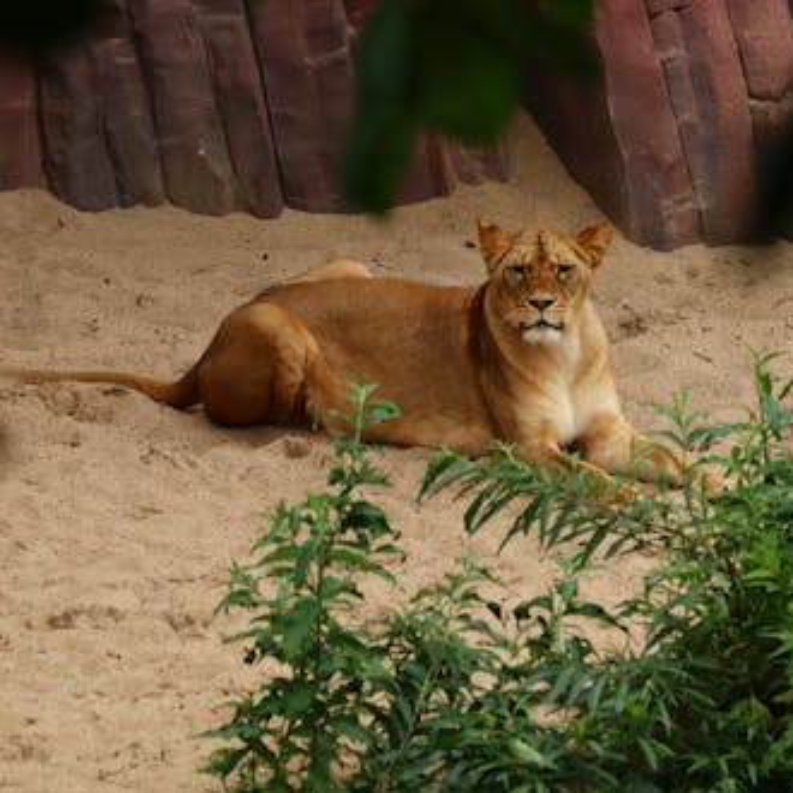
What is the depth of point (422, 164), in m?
17.672
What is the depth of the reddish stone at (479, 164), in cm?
1798.4
